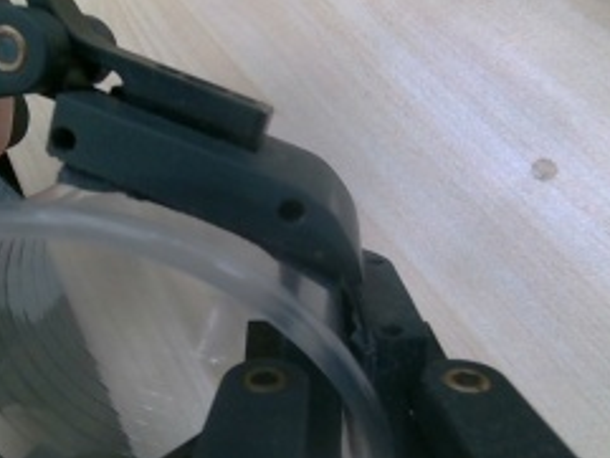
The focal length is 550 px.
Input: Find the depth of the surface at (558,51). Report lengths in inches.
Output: 6.3 in
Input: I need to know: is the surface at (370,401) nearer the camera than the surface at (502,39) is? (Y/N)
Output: Y
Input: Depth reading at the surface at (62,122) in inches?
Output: 2.5 in
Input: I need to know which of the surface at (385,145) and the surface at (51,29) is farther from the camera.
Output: the surface at (385,145)
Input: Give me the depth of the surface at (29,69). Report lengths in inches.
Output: 2.5 in
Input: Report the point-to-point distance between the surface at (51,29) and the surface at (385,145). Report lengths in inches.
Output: 4.8 in
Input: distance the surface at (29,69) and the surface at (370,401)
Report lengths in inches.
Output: 2.3 in
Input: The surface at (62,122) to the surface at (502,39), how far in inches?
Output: 5.6 in
